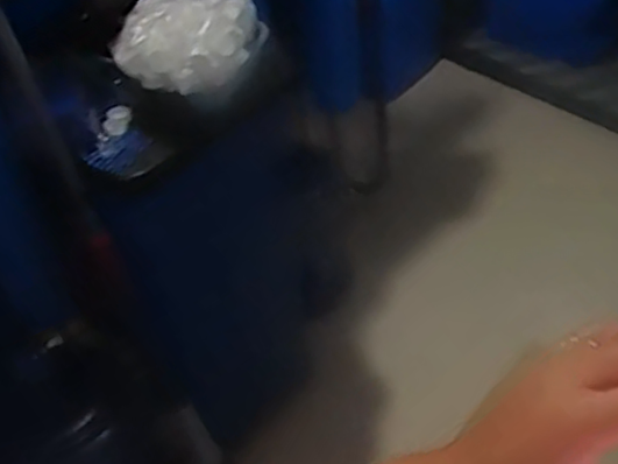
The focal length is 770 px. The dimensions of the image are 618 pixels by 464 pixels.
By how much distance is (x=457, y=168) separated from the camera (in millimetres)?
2174

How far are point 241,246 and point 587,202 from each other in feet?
3.82

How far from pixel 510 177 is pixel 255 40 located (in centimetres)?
123.3

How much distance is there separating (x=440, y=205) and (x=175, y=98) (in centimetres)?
117.7

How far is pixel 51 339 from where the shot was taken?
1502 millimetres

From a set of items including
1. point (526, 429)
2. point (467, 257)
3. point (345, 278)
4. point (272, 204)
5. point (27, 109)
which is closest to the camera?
point (526, 429)

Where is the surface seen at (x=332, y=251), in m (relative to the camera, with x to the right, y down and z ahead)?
(0.053, 0.043, 1.728)

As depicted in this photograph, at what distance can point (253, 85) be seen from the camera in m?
1.64

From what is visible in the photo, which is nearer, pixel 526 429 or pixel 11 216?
pixel 526 429

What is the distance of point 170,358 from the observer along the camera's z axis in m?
1.63

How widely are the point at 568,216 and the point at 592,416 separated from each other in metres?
1.96

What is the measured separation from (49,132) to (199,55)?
0.28 m

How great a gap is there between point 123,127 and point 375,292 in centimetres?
92.3

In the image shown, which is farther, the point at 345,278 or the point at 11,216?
the point at 345,278

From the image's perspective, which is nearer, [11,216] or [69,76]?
[69,76]

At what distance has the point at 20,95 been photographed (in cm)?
110.0

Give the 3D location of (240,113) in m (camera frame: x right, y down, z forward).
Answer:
(-0.132, -0.229, 1.500)

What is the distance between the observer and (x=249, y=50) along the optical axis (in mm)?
1119

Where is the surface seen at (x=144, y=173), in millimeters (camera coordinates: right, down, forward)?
(-235, -85, 1123)

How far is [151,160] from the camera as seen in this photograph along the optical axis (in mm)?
1106

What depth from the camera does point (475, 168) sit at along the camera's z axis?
2.19 meters

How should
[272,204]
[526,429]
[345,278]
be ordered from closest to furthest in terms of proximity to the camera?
[526,429] → [272,204] → [345,278]

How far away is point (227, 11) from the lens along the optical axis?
1.06 meters
